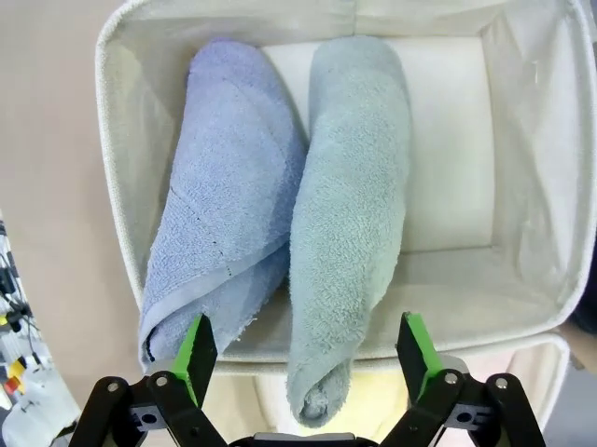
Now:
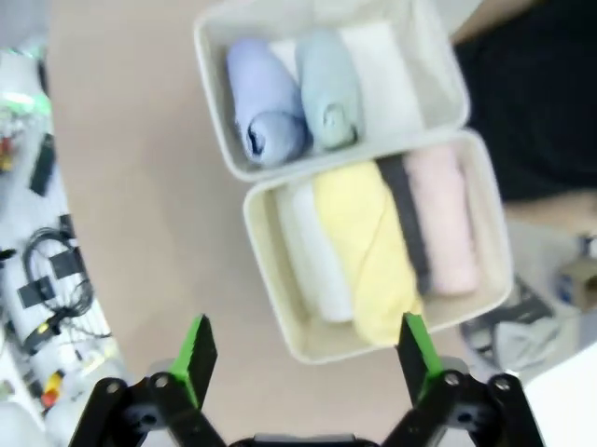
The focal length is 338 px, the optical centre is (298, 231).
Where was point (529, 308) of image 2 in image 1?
hidden
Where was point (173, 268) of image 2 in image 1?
[116, 338]
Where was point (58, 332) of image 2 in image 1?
[17, 328]
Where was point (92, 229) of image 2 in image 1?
[29, 265]
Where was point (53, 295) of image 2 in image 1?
[13, 290]
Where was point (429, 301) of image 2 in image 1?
out of view
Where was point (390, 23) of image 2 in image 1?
[484, 52]
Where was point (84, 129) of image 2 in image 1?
[16, 139]
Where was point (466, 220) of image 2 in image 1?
hidden
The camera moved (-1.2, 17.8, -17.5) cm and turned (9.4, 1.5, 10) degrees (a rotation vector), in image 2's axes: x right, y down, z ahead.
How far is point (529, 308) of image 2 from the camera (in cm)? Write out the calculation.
Same point in image 1: hidden, so can't triangulate
Depth ≈ 102.3 cm
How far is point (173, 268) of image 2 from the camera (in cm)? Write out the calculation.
Same point in image 1: (116, 338)
Lens distortion: too large to triangulate
Depth ≈ 51.8 cm
